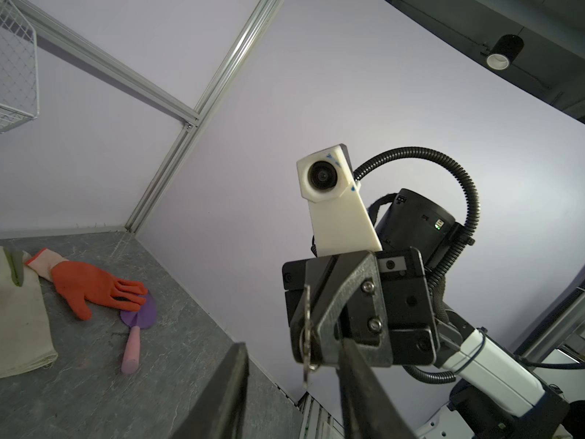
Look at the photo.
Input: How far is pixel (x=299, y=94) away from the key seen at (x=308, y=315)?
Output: 70.0 cm
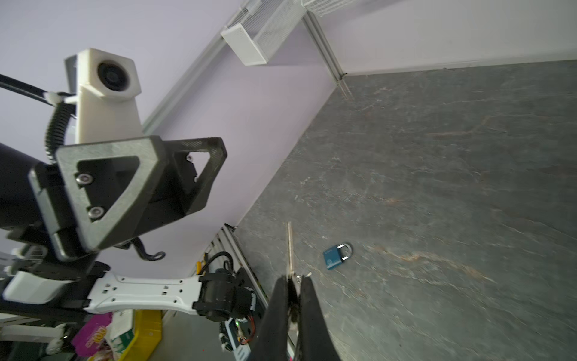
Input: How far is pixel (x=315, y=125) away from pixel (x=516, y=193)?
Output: 54.1 cm
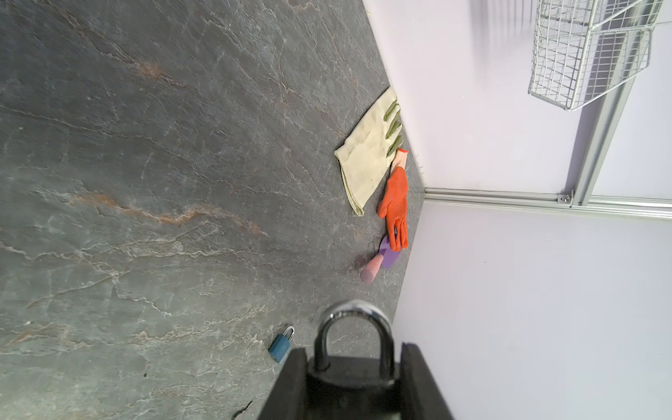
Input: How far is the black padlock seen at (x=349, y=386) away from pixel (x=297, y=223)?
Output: 30.5 cm
